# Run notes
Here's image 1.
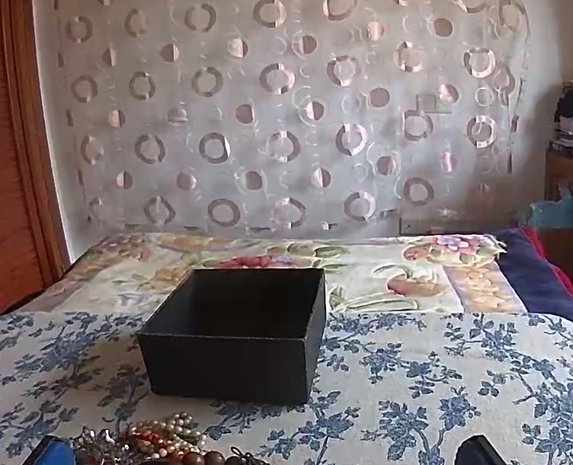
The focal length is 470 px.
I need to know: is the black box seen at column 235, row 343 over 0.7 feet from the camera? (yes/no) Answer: yes
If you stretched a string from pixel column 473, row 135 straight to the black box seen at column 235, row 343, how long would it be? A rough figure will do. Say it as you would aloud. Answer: seven feet
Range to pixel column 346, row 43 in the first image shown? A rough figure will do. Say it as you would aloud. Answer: seven feet
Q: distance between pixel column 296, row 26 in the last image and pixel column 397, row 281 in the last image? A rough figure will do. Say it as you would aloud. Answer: four feet
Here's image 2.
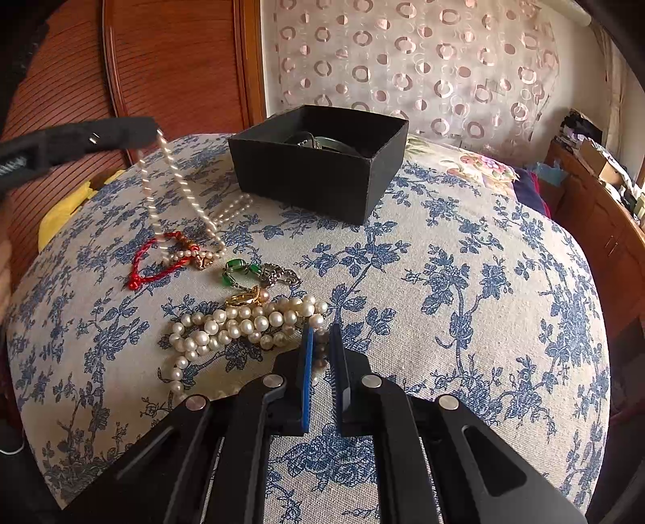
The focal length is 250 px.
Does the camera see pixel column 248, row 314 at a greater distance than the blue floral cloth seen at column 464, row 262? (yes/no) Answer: no
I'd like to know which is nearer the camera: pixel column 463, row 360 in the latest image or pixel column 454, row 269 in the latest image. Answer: pixel column 463, row 360 in the latest image
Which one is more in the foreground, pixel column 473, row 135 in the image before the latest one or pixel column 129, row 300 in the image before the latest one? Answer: pixel column 129, row 300 in the image before the latest one
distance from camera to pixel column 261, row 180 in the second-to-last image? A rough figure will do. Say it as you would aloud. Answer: seven feet
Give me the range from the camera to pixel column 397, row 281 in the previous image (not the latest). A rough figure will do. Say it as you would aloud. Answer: four feet
